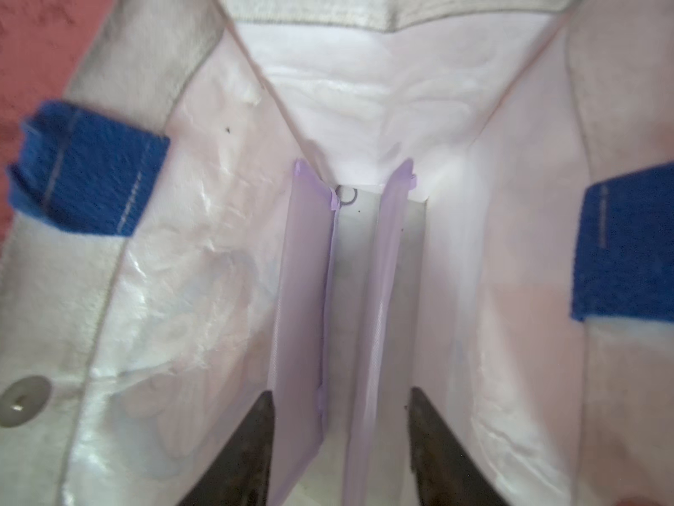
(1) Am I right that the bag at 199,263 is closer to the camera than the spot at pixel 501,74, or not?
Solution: Nope
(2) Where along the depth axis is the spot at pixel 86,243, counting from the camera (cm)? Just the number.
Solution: 10.0
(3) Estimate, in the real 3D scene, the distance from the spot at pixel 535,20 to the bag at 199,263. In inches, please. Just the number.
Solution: 6.5
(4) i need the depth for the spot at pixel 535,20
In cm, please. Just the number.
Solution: 9.7
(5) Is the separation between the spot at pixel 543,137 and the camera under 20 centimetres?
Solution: Yep
